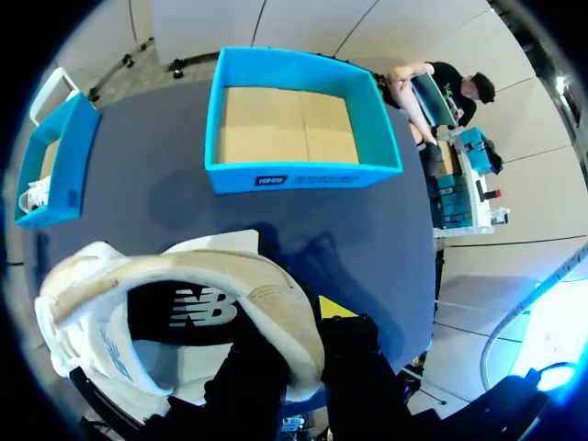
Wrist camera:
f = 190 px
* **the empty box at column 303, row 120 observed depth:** 44.2cm.
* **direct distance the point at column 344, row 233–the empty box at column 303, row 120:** 30.5cm.
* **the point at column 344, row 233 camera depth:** 46.2cm.
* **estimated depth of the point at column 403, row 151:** 58.1cm.
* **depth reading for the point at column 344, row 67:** 35.8cm.
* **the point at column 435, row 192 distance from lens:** 131.7cm.
